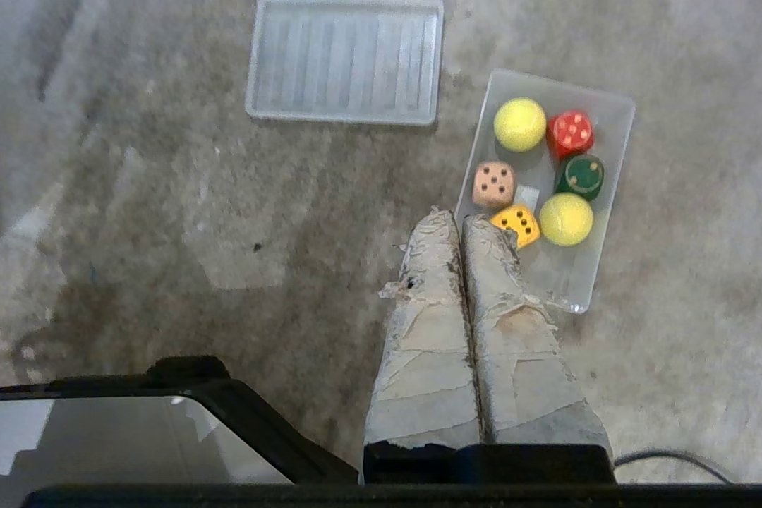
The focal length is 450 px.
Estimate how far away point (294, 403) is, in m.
0.626
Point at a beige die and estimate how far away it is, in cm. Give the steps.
Position in the image: (493, 183)
Opposite edges: (492, 208), (496, 161)
Size in pixels = √((496 − 492)² + (208 − 161)²) = 47 px
Actual size ≈ 6.1 cm
Distance from the camera = focal length × actual size ÷ size in pixels = 450 × 6.1 ÷ 47 = 58.4 cm
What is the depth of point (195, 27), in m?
0.679
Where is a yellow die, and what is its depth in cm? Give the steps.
Position in the image: (518, 224)
Opposite edges: (504, 209), (535, 240)
Size in pixels = √((535 − 504)² + (240 − 209)²) = 44 px
Actual size ≈ 5.5 cm
Distance from the camera = focal length × actual size ÷ size in pixels = 450 × 5.5 ÷ 44 = 56.2 cm
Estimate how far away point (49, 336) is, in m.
0.661
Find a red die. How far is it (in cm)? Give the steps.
Position in the image: (569, 131)
Opposite edges: (548, 141), (593, 126)
Size in pixels = √((593 − 548)² + (141 − 126)²) = 47 px
Actual size ≈ 5.8 cm
Distance from the camera = focal length × actual size ÷ size in pixels = 450 × 5.8 ÷ 47 = 55.5 cm
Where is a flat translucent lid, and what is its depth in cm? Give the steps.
Position in the image: (346, 61)
Opposite edges: (251, 56), (440, 63)
Size in pixels = √((440 − 251)² + (63 − 56)²) = 189 px
Actual size ≈ 28.1 cm
Distance from the camera = focal length × actual size ÷ size in pixels = 450 × 28.1 ÷ 189 = 66.9 cm
